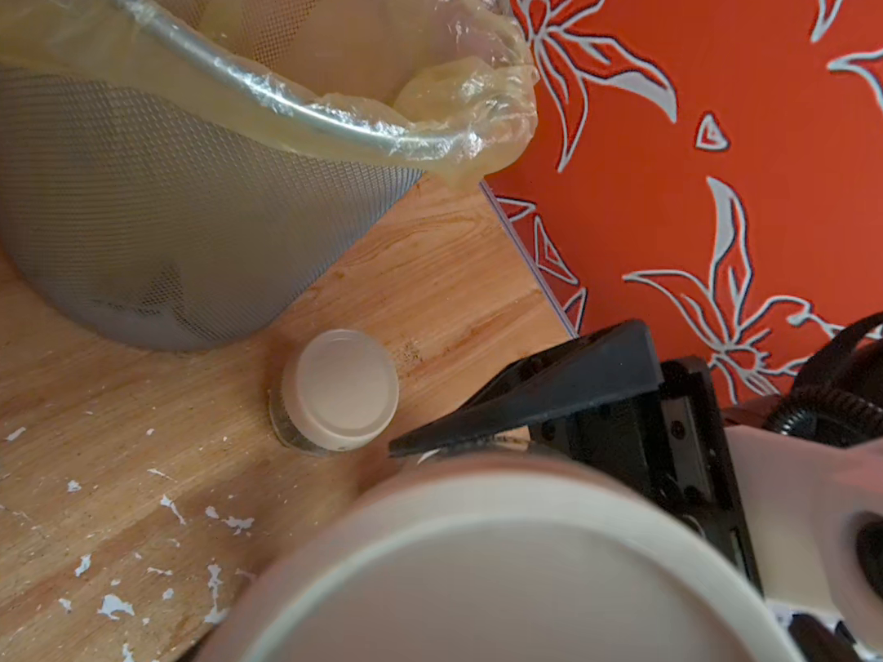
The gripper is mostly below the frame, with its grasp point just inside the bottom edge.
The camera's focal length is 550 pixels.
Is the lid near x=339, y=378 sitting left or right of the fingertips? Easy: left.
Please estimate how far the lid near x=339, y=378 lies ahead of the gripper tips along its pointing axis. That'd be 27.8 cm.
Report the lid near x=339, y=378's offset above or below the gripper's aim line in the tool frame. It's 11.8 cm down.
